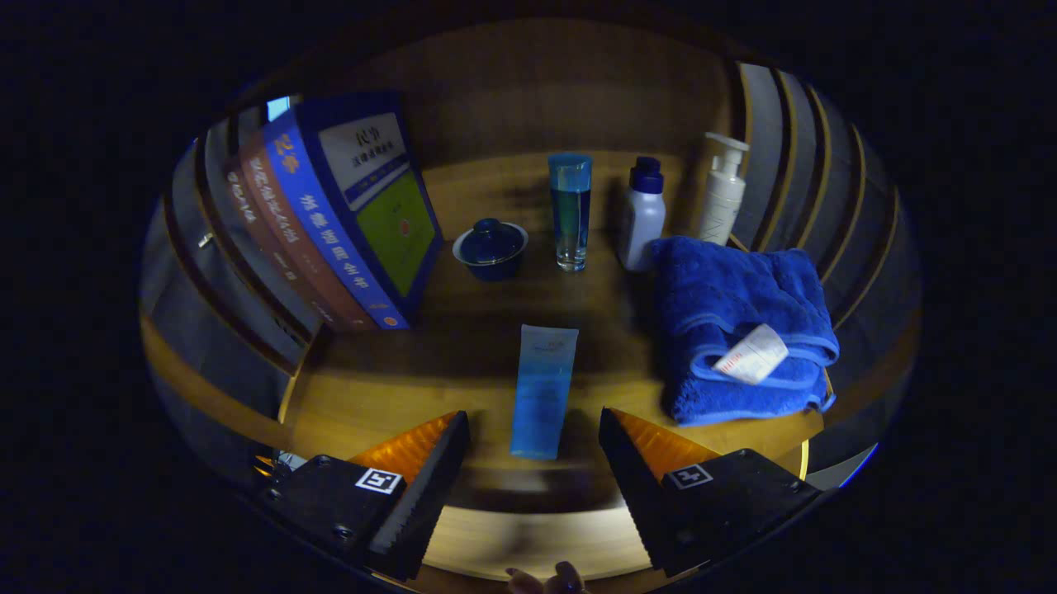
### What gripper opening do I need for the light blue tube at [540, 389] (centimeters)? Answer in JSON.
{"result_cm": 3.7}

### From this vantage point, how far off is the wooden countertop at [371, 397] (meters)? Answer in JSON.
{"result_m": 0.190}

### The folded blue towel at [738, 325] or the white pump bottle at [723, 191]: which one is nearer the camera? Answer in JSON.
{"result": "folded blue towel"}

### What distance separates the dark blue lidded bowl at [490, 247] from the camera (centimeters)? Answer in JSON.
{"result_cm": 23.8}

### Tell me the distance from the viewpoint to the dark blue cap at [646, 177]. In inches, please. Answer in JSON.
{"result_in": 7.1}

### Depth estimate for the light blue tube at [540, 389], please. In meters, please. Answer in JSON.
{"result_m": 0.187}

